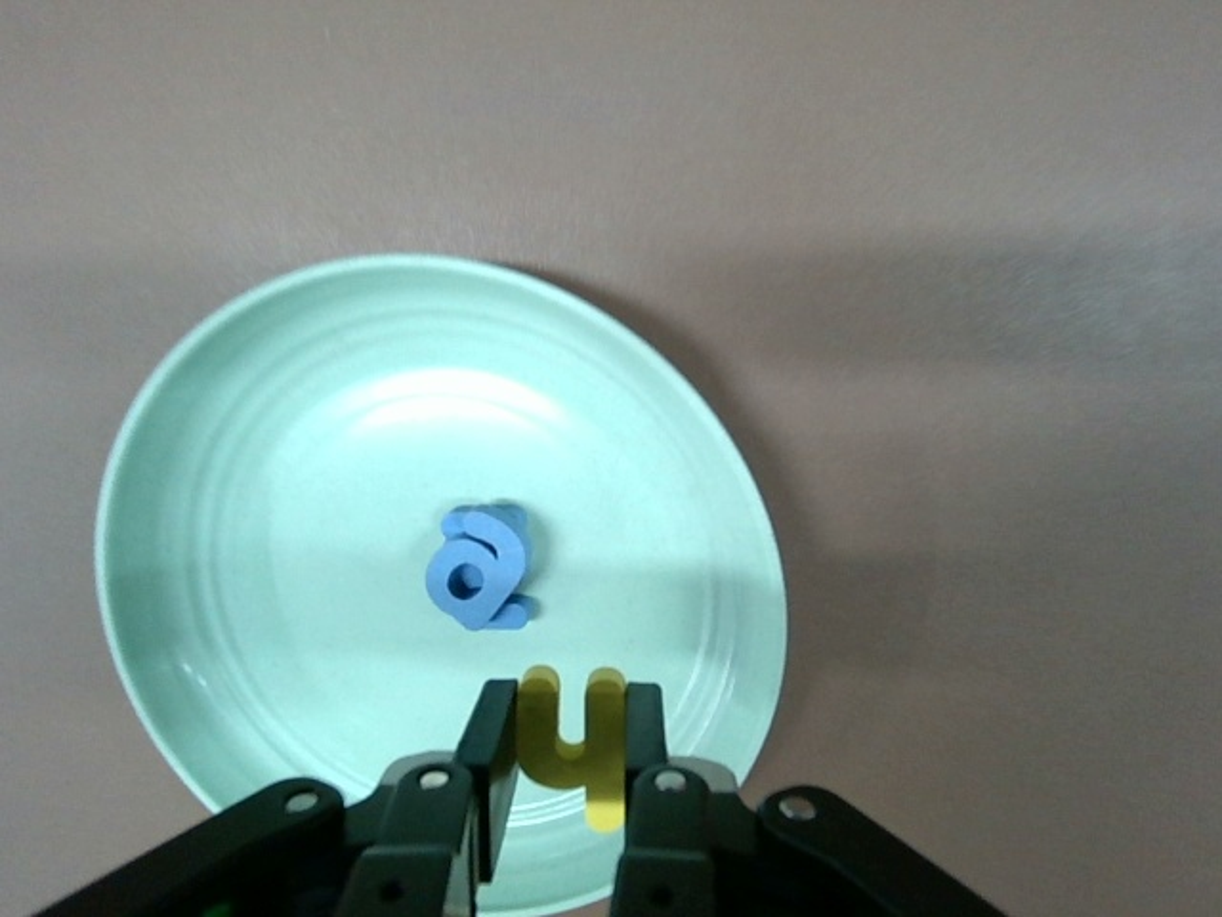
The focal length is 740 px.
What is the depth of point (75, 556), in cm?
24.6
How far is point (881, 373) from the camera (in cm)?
20.3
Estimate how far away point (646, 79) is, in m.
0.193
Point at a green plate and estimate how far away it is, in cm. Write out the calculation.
Position in the image: (363, 396)
Opposite edges: (97, 545), (760, 504)
Size in the image = √((760 - 97)² + (545 - 504)²) = 664 px
True size ≈ 18.8 cm
Depth = focal length · true size / size in the image = 740 · 18.8 / 664 = 21.0 cm
